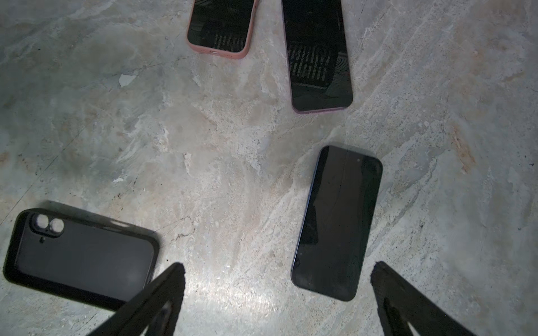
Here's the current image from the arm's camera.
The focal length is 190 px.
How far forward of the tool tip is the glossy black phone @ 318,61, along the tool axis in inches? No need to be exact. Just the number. 7
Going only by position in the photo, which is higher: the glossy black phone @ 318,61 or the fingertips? the glossy black phone @ 318,61
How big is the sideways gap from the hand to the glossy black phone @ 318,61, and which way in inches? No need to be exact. 2 to the right
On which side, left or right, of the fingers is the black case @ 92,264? left
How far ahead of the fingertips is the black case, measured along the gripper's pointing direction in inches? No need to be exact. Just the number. 3
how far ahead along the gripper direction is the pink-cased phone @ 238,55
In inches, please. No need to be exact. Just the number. 8
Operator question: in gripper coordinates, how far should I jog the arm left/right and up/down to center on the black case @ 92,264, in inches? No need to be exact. 8 to the left and 4 down
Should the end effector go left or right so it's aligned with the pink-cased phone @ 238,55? left
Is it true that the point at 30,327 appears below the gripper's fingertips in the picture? yes
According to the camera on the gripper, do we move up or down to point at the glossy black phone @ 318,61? up
